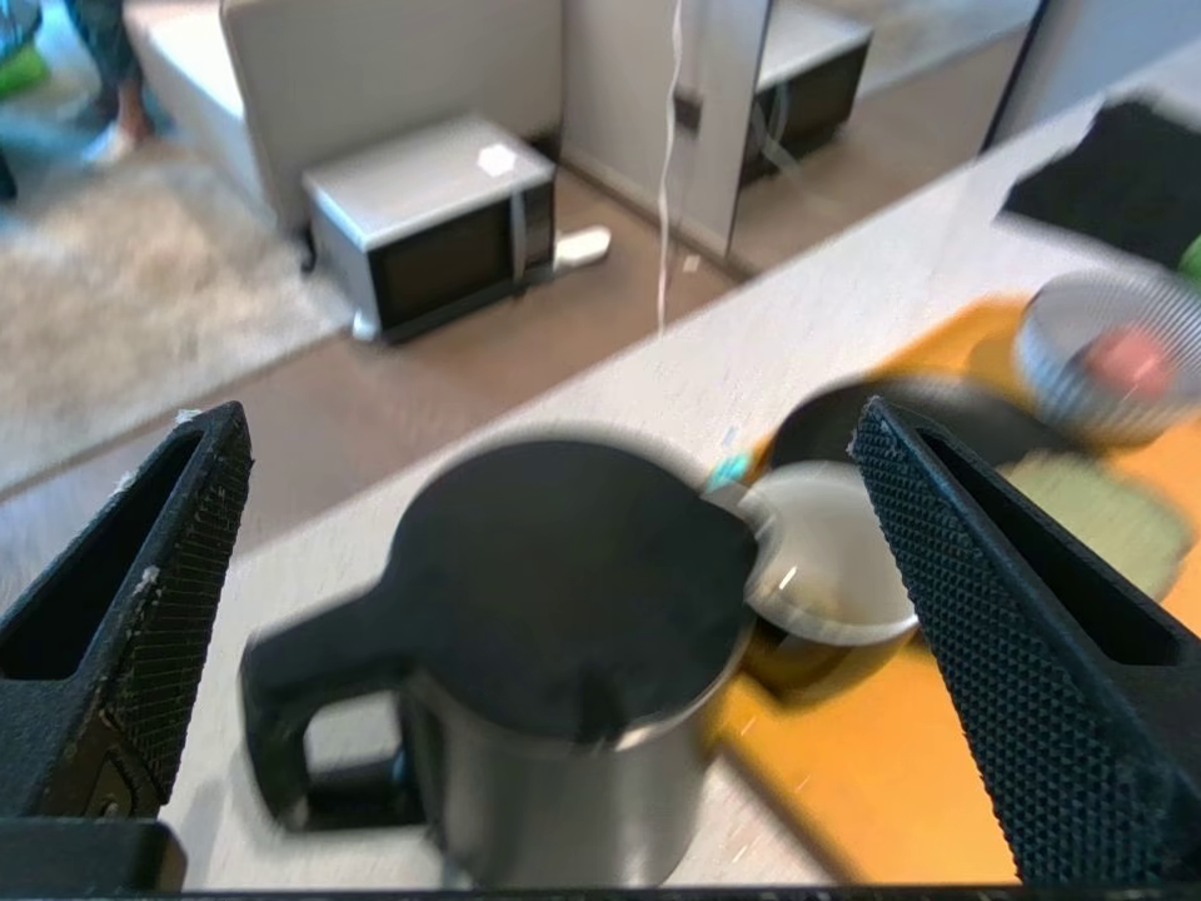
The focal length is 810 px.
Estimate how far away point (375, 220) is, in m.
1.75
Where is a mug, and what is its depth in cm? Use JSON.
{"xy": [827, 549], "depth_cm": 38.7}
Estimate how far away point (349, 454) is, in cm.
169.2
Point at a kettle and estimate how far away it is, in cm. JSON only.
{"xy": [558, 587], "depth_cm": 23.3}
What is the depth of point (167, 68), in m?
2.17
